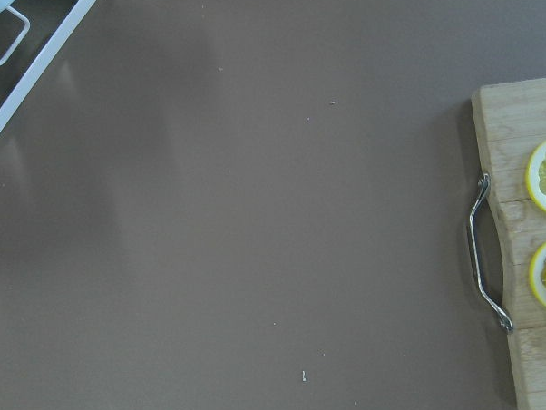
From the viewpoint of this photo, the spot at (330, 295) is 32.1 cm away.
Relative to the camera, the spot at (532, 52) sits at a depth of 32.2 cm.
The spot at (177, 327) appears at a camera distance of 32.7 cm.
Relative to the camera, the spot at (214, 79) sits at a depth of 33.5 cm.
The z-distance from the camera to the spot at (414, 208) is 32.1 cm.
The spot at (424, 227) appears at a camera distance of 32.0 cm.
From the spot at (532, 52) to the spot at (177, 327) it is 34.6 cm.
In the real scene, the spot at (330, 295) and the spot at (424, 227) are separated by 8.8 cm, point to point.
